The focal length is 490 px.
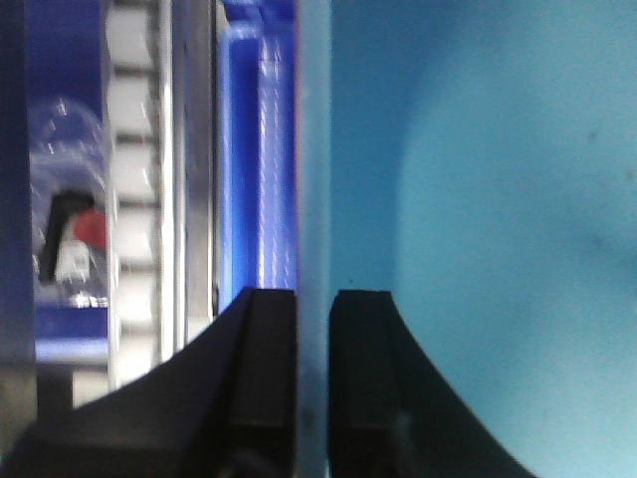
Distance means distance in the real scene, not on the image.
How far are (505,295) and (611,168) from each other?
0.062m

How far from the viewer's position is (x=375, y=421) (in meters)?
0.068

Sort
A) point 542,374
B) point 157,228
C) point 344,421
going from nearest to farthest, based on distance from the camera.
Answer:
point 344,421 → point 542,374 → point 157,228

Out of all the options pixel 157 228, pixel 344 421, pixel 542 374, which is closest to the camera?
pixel 344 421

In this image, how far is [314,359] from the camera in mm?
89

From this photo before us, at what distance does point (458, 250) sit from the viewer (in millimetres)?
179

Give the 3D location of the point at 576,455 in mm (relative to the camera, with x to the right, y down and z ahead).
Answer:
(101, 90, 187)

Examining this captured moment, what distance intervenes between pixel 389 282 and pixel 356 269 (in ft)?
0.045

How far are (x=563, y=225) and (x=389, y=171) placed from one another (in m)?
0.065

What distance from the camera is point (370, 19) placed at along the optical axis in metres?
0.199

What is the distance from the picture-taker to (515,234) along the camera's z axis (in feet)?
0.577

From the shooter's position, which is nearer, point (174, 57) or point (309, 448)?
point (309, 448)

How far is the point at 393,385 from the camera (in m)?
0.076

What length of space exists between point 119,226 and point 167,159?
47 mm

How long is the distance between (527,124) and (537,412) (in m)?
0.106

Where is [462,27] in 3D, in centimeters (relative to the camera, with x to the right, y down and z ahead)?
(5.8, -7.3, 19.0)

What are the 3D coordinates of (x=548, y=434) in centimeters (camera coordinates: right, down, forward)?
(9.0, 8.2, 18.6)

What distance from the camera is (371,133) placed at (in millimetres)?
193

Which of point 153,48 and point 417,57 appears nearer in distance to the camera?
point 417,57

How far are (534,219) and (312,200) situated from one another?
10.8cm

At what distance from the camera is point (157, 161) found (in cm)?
28.5

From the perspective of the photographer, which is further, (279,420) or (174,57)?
(174,57)

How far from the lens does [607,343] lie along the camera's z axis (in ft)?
0.613
